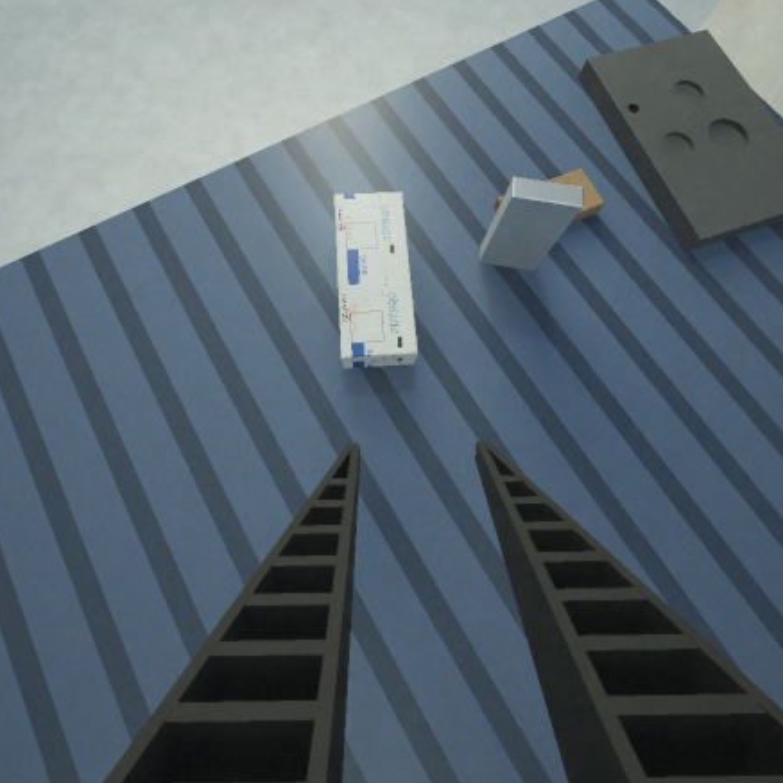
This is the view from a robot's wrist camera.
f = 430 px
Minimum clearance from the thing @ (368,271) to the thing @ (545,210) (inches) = 2.1
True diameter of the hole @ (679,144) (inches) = 0.9
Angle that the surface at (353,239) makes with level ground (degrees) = 0
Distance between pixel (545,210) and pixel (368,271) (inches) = 4.4
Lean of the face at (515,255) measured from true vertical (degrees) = 0
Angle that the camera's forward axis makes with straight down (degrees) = 12
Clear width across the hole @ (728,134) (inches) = 1.2
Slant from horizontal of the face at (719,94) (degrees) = 0
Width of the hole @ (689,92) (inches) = 1.0
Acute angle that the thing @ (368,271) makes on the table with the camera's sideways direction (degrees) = 86
